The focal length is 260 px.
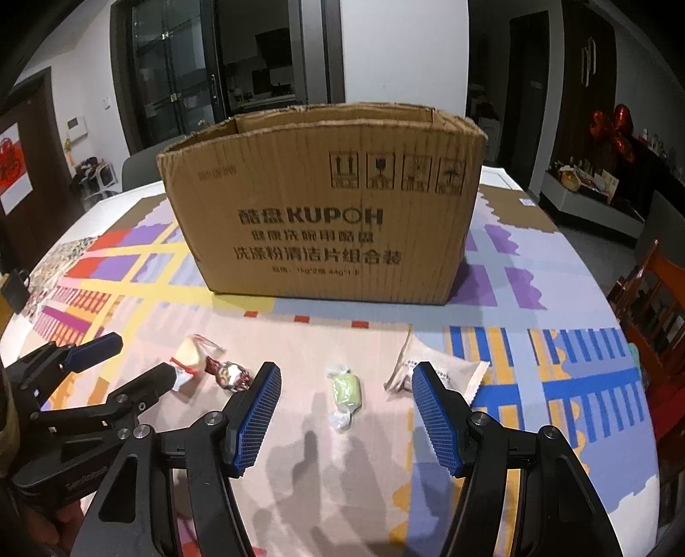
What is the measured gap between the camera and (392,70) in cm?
87.9

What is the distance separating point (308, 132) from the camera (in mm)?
129

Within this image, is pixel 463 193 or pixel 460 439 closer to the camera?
pixel 460 439

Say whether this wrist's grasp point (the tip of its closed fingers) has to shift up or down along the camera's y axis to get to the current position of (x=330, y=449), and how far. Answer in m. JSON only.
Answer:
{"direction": "down", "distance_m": 0.063}

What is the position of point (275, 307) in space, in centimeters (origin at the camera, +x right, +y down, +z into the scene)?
(-6.4, 1.2, 23.6)

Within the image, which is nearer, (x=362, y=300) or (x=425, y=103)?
(x=362, y=300)

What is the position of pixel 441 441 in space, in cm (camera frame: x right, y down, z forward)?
(3.4, 5.2, 7.9)

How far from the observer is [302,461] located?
144 mm

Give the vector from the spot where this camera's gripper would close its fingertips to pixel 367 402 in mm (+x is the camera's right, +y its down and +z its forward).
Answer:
(14, 38, 42)

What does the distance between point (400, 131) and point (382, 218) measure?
0.059 m

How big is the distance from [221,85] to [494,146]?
10.099 ft

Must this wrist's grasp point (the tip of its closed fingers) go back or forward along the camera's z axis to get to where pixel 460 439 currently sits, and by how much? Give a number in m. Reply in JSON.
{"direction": "back", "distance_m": 0.059}

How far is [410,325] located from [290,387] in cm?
10.9

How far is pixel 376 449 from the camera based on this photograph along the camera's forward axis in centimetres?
14.8

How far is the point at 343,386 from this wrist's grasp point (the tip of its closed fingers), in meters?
0.050

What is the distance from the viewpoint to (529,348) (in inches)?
7.41

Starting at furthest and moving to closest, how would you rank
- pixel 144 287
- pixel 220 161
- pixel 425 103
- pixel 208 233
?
pixel 425 103 > pixel 144 287 > pixel 208 233 > pixel 220 161

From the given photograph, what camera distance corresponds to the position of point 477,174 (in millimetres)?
136

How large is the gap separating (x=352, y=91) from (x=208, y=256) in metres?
1.224

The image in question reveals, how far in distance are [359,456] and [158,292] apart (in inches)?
11.08

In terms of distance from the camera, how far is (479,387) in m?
0.171

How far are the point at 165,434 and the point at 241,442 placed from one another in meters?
0.031

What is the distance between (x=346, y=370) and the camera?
0.188 m

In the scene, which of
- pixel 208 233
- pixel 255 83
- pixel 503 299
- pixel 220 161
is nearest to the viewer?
pixel 220 161

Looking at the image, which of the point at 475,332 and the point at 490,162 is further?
the point at 490,162

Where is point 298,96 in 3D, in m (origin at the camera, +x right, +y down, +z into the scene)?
(-0.281, -1.165, 1.214)

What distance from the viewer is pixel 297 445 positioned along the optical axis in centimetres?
15.1
